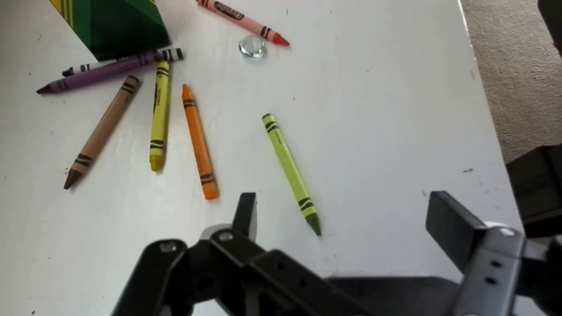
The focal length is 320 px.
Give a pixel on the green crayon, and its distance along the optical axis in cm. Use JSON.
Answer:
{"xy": [290, 171], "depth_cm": 21.9}

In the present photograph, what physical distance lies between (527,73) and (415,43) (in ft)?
4.637

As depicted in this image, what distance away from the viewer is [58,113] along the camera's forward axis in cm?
23.5

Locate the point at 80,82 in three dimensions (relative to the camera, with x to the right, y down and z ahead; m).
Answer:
(-0.151, -0.058, 0.239)

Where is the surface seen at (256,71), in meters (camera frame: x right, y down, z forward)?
(-0.021, -0.069, 0.253)

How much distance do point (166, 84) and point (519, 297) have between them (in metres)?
0.275

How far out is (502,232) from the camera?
0.115 meters

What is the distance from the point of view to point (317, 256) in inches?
8.00

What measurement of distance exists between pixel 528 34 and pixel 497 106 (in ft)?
1.359

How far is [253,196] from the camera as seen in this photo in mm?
149

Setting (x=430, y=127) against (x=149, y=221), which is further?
(x=430, y=127)

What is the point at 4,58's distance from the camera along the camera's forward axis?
0.828ft

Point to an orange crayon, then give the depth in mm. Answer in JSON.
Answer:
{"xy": [199, 142], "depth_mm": 222}

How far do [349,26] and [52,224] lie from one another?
0.867 feet

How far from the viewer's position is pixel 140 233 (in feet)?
0.674

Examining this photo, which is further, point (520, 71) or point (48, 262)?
point (520, 71)

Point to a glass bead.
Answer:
(252, 46)

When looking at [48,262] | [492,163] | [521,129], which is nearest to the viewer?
[48,262]

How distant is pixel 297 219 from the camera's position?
21.1 centimetres

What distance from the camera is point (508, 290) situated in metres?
0.081
